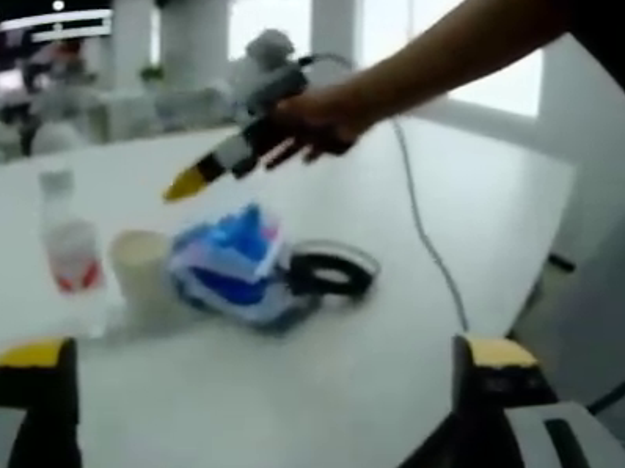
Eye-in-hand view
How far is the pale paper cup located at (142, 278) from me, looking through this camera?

It's roughly 28.7 centimetres from the lens.

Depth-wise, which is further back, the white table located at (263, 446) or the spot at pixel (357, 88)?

The spot at pixel (357, 88) is more distant.

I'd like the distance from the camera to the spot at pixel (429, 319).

Close to 36.8 centimetres.

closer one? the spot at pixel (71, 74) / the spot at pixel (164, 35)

The spot at pixel (71, 74), I think.

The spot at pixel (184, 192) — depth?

Around 33.5 centimetres.

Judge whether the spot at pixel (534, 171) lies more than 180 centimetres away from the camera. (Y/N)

N

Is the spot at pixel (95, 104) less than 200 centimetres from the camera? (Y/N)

N

